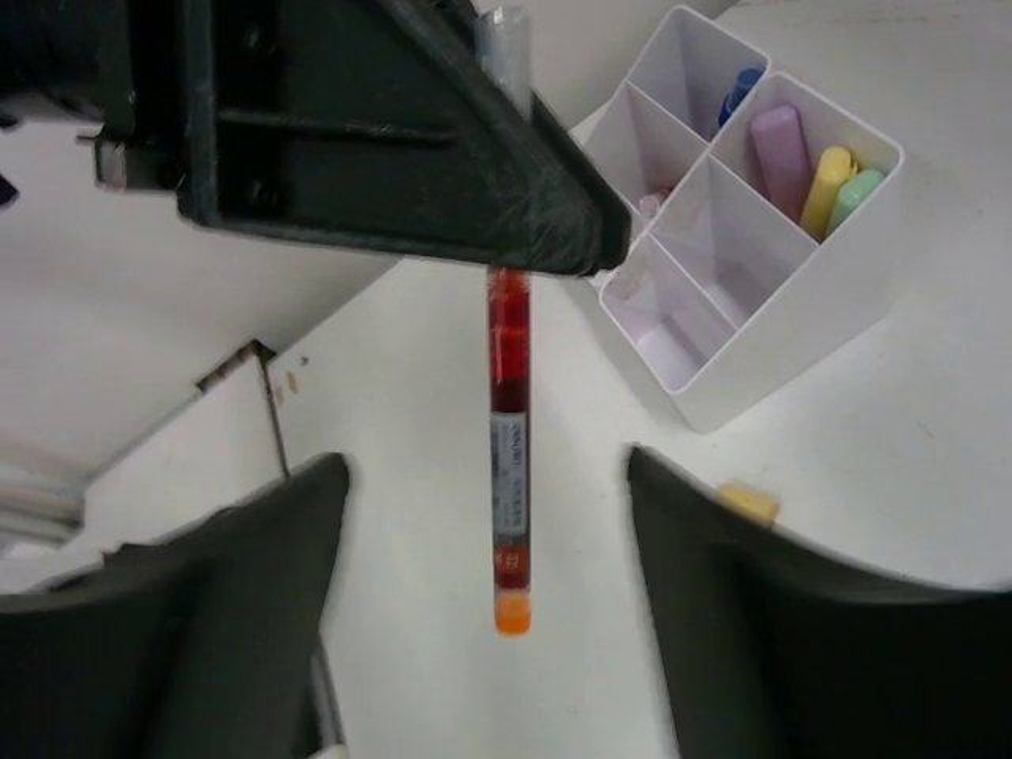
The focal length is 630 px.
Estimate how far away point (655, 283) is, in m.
0.41
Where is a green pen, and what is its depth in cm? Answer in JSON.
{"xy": [862, 185], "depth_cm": 29.4}
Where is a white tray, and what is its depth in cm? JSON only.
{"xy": [770, 312], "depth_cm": 31.8}
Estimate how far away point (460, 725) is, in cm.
39.9
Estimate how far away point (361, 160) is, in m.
0.13
